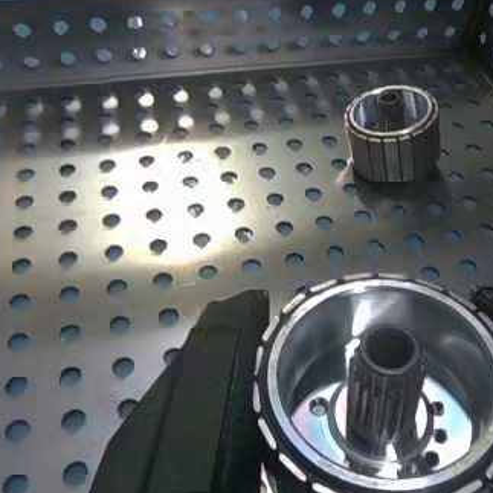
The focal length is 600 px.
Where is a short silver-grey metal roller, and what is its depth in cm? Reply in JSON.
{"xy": [391, 121], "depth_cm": 22.5}
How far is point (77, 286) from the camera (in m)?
0.187
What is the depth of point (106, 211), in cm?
20.7
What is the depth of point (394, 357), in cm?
8.5
